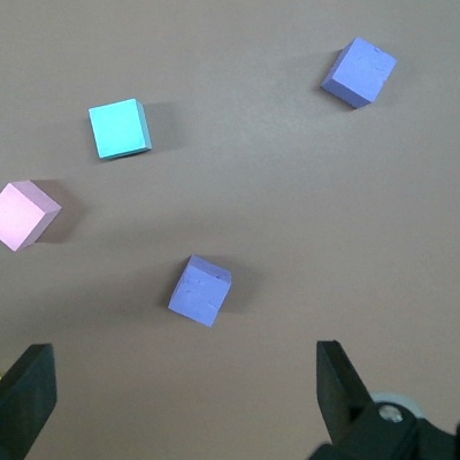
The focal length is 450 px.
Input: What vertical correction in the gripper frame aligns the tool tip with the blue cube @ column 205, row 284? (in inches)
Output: 4.2 in down
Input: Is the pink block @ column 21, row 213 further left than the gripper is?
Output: yes
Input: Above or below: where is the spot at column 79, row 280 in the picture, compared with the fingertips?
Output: above
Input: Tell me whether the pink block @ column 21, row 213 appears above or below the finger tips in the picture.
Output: above
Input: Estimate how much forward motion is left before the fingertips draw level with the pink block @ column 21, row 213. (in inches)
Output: 15.1 in
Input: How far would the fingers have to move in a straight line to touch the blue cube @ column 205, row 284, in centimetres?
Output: 39.4 cm
